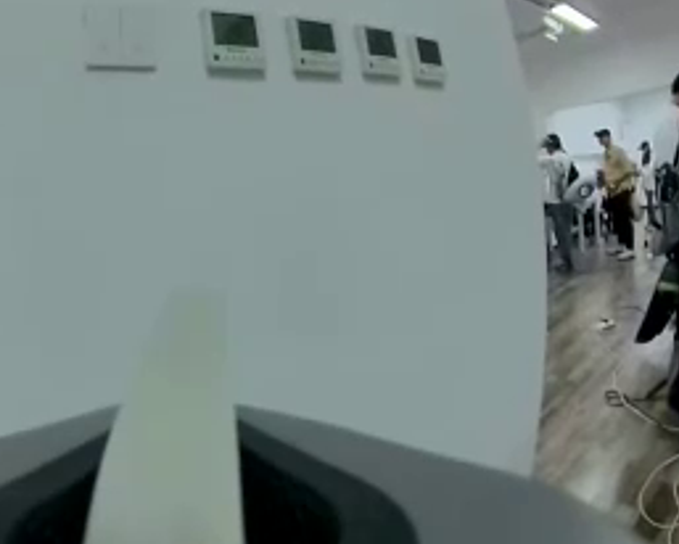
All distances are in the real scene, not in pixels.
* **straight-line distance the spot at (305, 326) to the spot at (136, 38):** 17.3 inches
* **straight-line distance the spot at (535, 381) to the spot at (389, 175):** 28.9 inches
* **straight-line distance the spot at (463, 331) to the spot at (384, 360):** 8.5 inches
